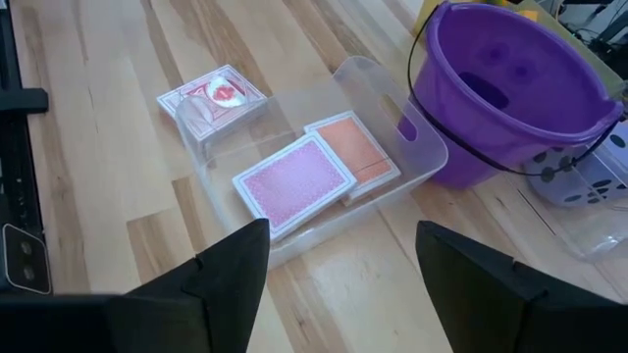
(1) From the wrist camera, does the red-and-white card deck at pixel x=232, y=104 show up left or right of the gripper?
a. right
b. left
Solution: b
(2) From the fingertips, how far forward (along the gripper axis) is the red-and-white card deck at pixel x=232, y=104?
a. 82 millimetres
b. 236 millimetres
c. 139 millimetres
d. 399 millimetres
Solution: b
